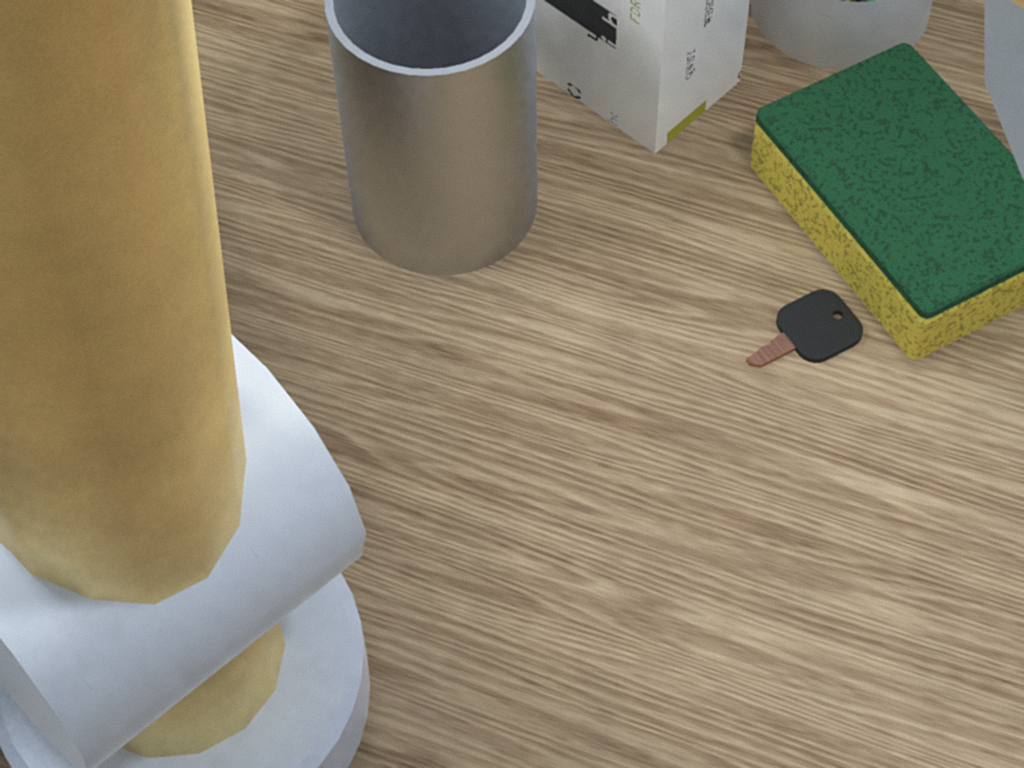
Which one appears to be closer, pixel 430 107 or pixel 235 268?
pixel 430 107

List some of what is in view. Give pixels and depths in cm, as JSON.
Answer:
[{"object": "sponge", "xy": [900, 195], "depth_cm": 72.6}]

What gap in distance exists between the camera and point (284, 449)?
531mm

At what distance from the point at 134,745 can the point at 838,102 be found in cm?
36.2

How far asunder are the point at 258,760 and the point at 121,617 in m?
0.11

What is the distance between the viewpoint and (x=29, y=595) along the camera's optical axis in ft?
1.65

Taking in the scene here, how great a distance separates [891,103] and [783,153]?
4.8 centimetres

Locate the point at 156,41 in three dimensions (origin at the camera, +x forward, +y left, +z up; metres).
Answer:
(0.335, 0.061, 0.059)

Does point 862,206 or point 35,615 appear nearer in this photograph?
point 35,615

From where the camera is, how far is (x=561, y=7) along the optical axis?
2.502ft

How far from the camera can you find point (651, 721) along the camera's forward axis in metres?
0.65

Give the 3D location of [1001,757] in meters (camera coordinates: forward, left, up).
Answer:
(0.639, -0.161, -0.123)

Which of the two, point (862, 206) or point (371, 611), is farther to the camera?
point (862, 206)

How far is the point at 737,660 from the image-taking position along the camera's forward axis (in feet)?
2.17

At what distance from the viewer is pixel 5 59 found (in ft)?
1.01

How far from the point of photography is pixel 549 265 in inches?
29.64

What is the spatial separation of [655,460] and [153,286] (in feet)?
1.12

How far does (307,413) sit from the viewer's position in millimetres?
717
